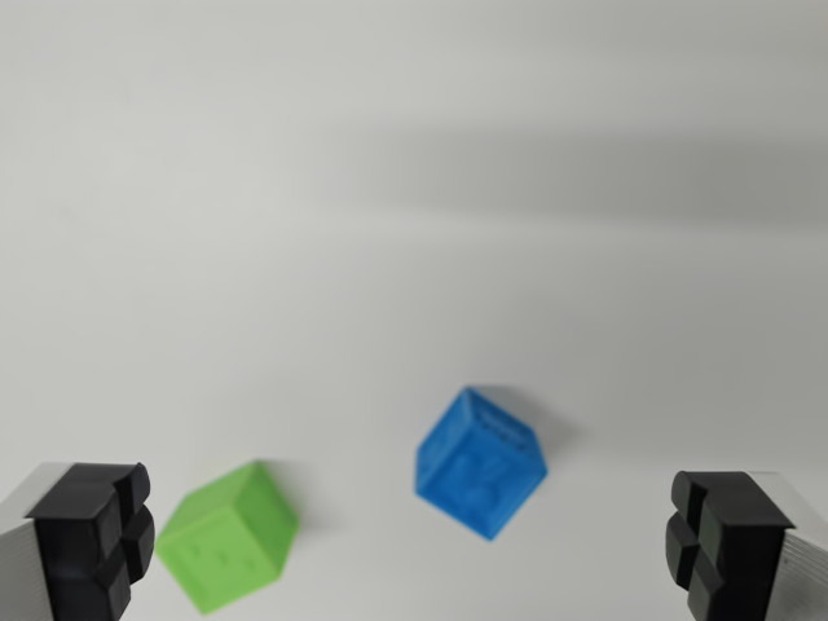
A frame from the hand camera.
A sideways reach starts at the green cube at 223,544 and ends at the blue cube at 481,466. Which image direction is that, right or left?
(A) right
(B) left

A

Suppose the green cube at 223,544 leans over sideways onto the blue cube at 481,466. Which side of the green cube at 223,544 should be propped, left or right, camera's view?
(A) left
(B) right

B

